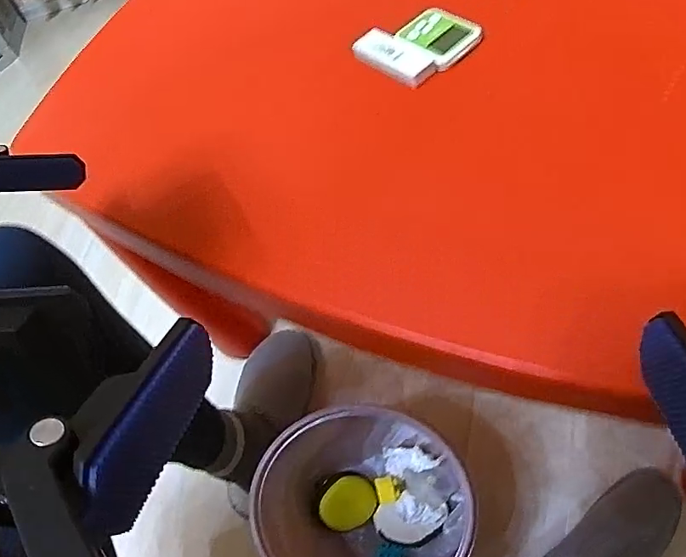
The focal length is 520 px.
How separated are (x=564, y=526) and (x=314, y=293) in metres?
0.514

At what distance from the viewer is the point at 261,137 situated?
1.004ft

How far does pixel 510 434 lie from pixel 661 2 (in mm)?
533

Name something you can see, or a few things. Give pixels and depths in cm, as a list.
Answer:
- yellow lid (344,503): 57.0 cm

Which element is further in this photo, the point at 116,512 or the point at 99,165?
the point at 99,165

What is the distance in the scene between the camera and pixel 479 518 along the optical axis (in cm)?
59.6

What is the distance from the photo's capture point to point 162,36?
409mm

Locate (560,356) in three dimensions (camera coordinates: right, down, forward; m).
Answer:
(0.085, 0.034, 0.196)

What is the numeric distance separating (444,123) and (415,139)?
0.73 inches

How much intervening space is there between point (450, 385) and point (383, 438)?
0.452 ft

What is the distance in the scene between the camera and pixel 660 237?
0.201m

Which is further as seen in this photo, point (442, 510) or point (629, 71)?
point (442, 510)

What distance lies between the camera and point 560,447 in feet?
1.970

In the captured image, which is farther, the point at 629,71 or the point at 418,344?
the point at 629,71

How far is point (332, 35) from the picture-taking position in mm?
333

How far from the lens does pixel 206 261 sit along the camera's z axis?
0.905ft

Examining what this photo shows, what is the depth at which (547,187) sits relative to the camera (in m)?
0.231

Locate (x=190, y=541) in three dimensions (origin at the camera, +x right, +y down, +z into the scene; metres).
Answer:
(-0.234, 0.397, 0.687)
